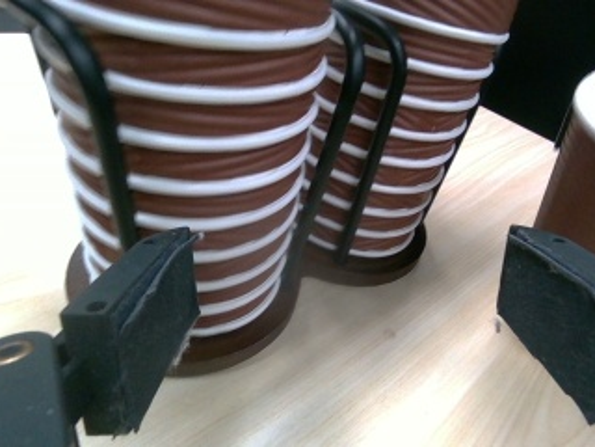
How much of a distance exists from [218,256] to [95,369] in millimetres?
73

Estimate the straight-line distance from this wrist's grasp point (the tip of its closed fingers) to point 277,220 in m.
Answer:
0.043

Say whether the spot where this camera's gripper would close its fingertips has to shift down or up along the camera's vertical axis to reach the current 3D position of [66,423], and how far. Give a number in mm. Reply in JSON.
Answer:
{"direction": "down", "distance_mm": 17}

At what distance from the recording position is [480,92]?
20.0 cm

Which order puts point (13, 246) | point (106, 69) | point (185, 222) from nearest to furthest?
point (106, 69) < point (185, 222) < point (13, 246)

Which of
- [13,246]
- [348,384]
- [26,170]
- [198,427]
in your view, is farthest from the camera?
[26,170]

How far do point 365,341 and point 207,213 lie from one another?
0.361 feet

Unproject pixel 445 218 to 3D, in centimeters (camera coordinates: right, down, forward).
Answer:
(10.8, -0.3, 29.1)

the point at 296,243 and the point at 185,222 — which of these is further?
the point at 296,243

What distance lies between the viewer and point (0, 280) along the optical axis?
185mm

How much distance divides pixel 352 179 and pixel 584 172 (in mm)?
92

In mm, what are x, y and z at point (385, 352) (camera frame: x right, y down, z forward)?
(43, 62, 192)

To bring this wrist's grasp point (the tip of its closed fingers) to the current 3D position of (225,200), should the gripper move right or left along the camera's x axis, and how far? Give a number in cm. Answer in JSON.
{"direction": "left", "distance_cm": 3.5}

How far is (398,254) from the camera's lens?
0.758 feet

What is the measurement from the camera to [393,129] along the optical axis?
0.567 ft

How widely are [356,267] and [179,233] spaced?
4.81 inches

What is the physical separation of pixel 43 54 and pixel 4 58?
0.323 meters

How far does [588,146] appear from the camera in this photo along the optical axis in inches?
5.36

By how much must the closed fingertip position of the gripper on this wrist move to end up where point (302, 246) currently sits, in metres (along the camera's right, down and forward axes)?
(-0.011, 0.003, 0.069)

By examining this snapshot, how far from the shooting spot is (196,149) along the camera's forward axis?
0.361ft

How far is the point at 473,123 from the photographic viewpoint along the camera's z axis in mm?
449

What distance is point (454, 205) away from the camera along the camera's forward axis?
12.11 inches

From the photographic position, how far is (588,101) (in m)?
0.144

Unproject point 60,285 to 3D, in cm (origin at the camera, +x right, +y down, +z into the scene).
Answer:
(-11.0, 2.9, 18.9)

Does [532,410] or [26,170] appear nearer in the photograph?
[532,410]
